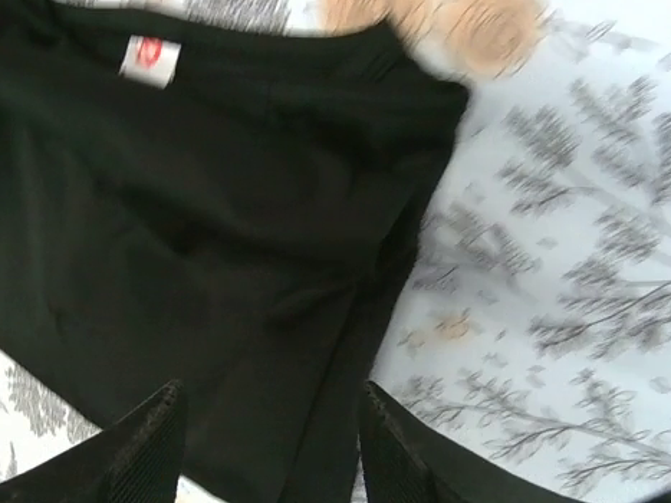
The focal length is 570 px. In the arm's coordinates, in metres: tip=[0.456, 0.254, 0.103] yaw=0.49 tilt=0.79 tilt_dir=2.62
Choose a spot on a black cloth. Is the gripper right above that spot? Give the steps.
Black cloth: pixel (210, 230)
Spot straight below the gripper: (367, 331)
Offset right in the picture ≈ -0.062 m
Offset up in the picture ≈ 0.037 m
Picture right, in the arm's axes = (cos(yaw), sin(yaw)) = (cos(0.49), sin(0.49)) = (0.882, 0.471)
Picture up, in the arm's axes = (-sin(yaw), cos(yaw)) = (-0.471, 0.882)
Move = offset right * picture right + offset up * picture up = -0.062 * (0.882, 0.471) + 0.037 * (-0.471, 0.882) = (-0.072, 0.003) m
Goal = tip + move = (0.456, 0.254) + (-0.072, 0.003) = (0.384, 0.257) m
Distance to move = sqrt((-0.072)^2 + 0.003^2) = 0.072 m
Lined up (within 0.02 m)? 0.072 >= 0.02, so no
